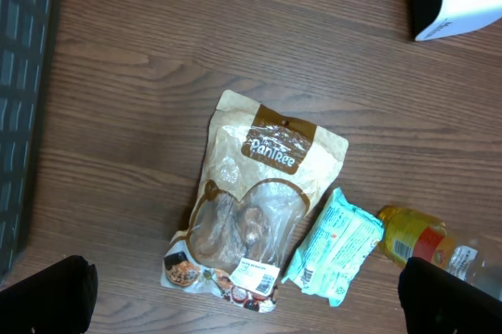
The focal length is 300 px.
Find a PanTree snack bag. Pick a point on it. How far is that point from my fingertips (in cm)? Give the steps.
Where the fingertips would meet: at (235, 274), depth ≈ 9.5 cm
PanTree snack bag: at (274, 156), depth ≈ 33.2 cm
Ahead = object depth - fingertip depth = 33.2 - 9.5 = 23.7 cm
Right of the fingertips ≈ 4.1 cm
Down from the fingertips ≈ -4.7 cm
Distance = √(ahead² + right² + down²) = √(23.7² + 4.1² + (-4.7)²) = 24.5 cm
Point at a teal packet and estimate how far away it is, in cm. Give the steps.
Location: (342, 239)
Edges: (308, 293), (361, 209)
Size in the image = √((361 - 308)² + (293 - 209)²) = 99 px
True size ≈ 11.5 cm
Distance from the camera = focal length × true size / size in the image = 300 × 11.5 / 99 = 34.8 cm
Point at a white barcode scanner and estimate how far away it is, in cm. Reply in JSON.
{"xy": [445, 18], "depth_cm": 29.4}
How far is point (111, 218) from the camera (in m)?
0.345
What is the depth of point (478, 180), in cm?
37.3
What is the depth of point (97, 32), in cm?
32.3
